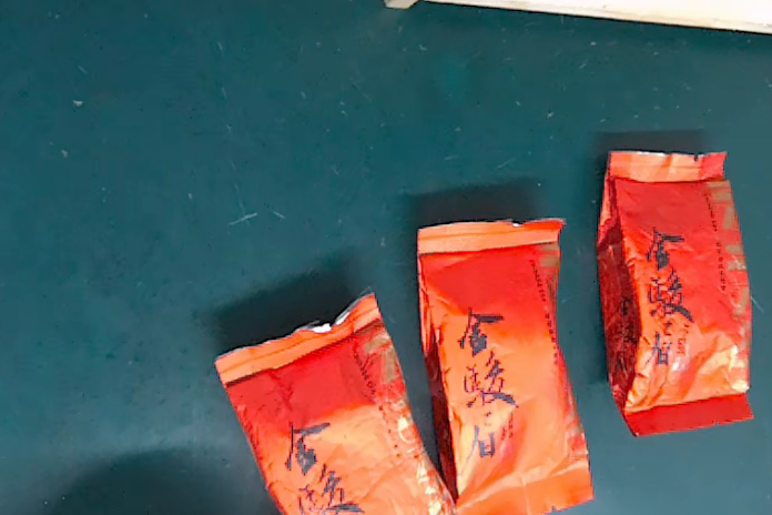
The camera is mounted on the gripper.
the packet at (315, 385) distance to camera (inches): 9.3
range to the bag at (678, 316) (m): 0.279
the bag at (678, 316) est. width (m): 0.056
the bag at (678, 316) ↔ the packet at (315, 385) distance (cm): 13.6
